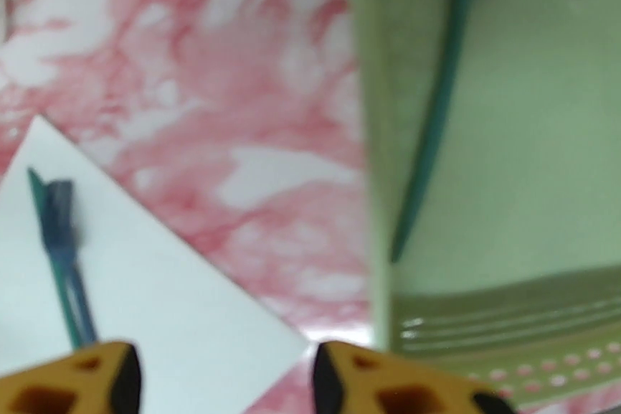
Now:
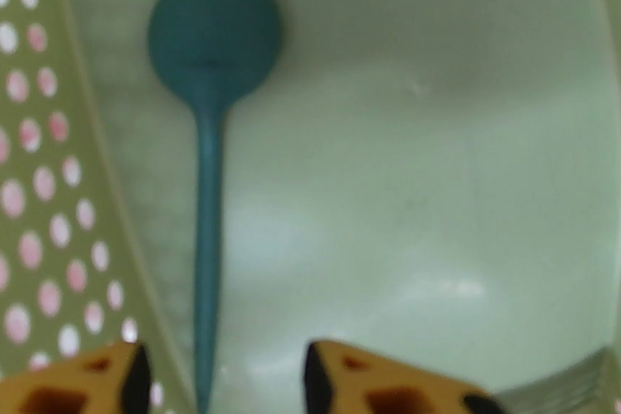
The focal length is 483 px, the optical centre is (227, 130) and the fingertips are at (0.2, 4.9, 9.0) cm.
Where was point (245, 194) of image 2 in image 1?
[471, 56]
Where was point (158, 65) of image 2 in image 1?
out of view
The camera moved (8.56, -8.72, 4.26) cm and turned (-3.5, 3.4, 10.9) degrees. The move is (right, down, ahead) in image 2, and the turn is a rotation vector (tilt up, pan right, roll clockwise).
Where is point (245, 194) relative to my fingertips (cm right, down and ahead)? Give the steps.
Same point in image 1: (471, 56)
Lens distortion: too large to triangulate
Estimated depth ≈ 15.8 cm
Right of the camera = (x - centre x) * depth / focal length = (245 - 227) * 15.8 / 483 = 0.6 cm
Down from the camera = (y - centre y) * depth / focal length = (194 - 130) * 15.8 / 483 = 2.1 cm
From the fingertips = (right, down, depth) - fingertips = (0.6, 2.1, 15.8) - (0.2, 4.9, 9.0) = (0.4, -2.8, 6.8) cm
Between the fingers? no
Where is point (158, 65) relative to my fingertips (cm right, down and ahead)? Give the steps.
Same point in image 1: out of view, so can't triangulate
Estimated depth ≈ 14.5 cm
Right of the camera = (x - centre x) * depth / focal length = (158 - 227) * 14.5 / 483 = -2.1 cm
Down from the camera = (y - centre y) * depth / focal length = (65 - 130) * 14.5 / 483 = -2.0 cm
From the fingertips = (right, down, depth) - fingertips = (-2.1, -2.0, 14.5) - (0.2, 4.9, 9.0) = (-2.3, -6.9, 5.5) cm
Between the fingers? no
